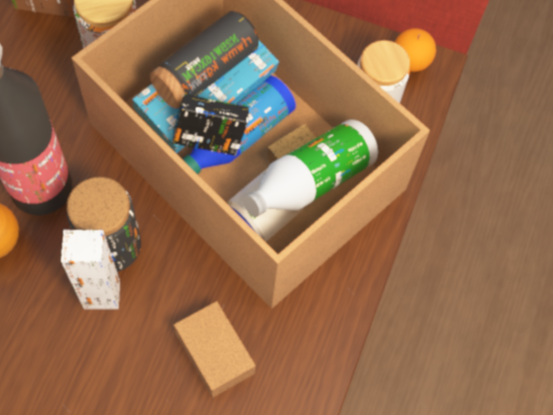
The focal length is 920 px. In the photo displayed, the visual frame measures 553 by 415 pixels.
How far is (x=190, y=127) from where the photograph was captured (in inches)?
46.51

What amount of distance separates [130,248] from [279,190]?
0.214m

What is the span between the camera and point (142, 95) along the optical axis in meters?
1.229

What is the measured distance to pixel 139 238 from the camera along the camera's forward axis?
1221mm

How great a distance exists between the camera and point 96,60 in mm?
1201

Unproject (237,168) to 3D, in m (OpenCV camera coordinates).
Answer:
(-0.055, -0.055, 1.301)

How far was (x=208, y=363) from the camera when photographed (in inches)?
44.99

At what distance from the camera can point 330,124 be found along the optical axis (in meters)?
1.333

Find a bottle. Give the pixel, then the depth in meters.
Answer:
(314, 169), 1.153 meters

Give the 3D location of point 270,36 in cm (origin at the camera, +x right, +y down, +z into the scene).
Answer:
(-0.9, -24.0, 129.7)

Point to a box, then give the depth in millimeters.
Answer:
(91,268), 1071 millimeters

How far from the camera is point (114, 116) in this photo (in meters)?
1.195

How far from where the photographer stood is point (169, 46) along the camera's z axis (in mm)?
1319

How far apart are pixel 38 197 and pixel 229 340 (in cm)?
31.8

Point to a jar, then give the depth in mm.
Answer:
(107,216), 1115 mm

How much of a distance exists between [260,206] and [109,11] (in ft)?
1.192
